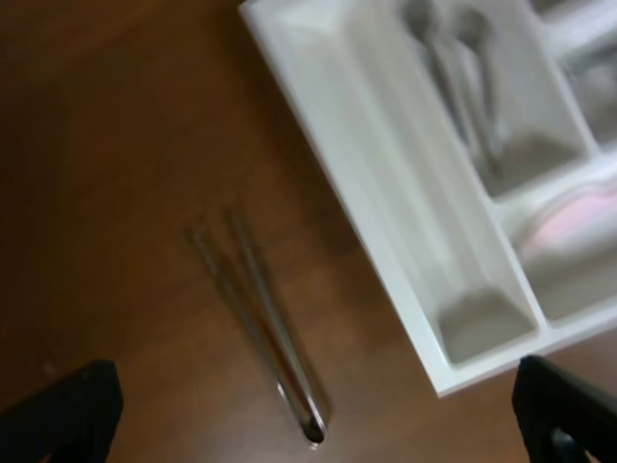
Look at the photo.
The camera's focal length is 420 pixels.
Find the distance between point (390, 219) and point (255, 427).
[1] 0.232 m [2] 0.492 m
[1]
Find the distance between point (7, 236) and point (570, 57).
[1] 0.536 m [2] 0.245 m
[1]
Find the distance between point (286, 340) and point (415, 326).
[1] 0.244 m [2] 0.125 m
[2]
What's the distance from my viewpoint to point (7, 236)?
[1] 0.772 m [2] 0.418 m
[2]
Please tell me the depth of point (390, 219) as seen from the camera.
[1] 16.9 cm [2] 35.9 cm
[2]
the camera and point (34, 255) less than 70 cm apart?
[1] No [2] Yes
[2]
